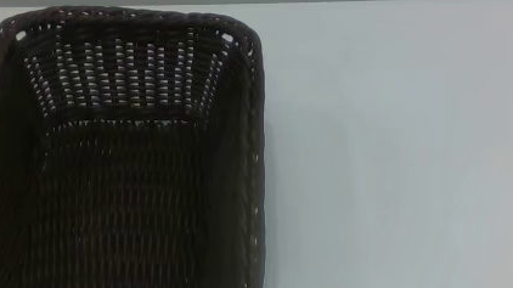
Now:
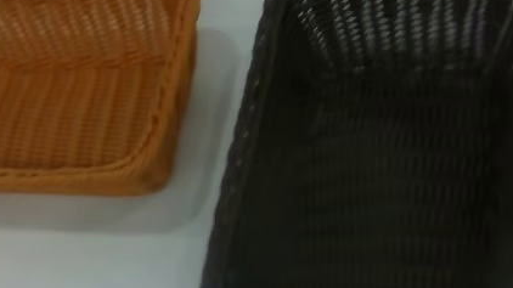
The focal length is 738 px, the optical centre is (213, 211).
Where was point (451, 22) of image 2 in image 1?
[164, 78]
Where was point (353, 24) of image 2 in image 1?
[76, 77]
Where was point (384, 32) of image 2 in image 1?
[105, 86]
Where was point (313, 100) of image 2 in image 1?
[39, 147]
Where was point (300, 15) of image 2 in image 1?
[25, 61]
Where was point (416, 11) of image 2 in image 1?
[132, 67]
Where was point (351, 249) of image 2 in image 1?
[75, 274]
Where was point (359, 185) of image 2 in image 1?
[83, 218]
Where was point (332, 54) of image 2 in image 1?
[58, 107]
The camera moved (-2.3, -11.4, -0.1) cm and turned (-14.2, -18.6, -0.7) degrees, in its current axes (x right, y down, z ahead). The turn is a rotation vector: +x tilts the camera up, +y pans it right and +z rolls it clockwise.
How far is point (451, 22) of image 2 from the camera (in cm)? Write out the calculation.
Same point in image 1: (164, 78)
Lens distortion: small
With the camera's turn undone = (164, 78) rotated by (14.2, 18.6, 0.7) degrees = (419, -133)
Disparity in y = -133 - 22 = -155 px
Pixels from centre = -133 - 211 = -344 px
Depth = (focal length * move down - pixels from centre * move ahead) / disparity = (738 * (-11.4) - (-344) * (-0.1)) / (-155) = (-8413.2 - 34.4) / (-155) = -8447.6 / (-155) = 54.5 cm
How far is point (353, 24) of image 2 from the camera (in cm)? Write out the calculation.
Same point in image 1: (76, 77)
Lens distortion: small
With the camera's turn undone = (76, 77) rotated by (14.2, 18.6, 0.7) degrees = (321, -125)
Disparity in y = -125 - 24 = -149 px
Pixels from centre = -125 - 211 = -336 px
Depth = (focal length * move down - pixels from centre * move ahead) / disparity = (738 * (-11.4) - (-336) * (-0.1)) / (-149) = (-8413.2 - 33.6) / (-149) = -8446.8 / (-149) = 56.7 cm
